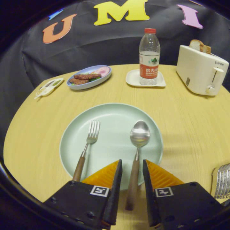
Tell me which of the pale green plate at pixel [110, 111] and the small white tray at pixel [134, 80] sits nearer to the lens.
=> I'd say the pale green plate.
Checking: how far is the wooden table at pixel [200, 128] from my camera right now, in inches?
=> Roughly 7.2 inches from the viewpoint.
How far off is the point at [170, 145] from whoever took this picture, in inches?
=> Somewhere near 7.0 inches.
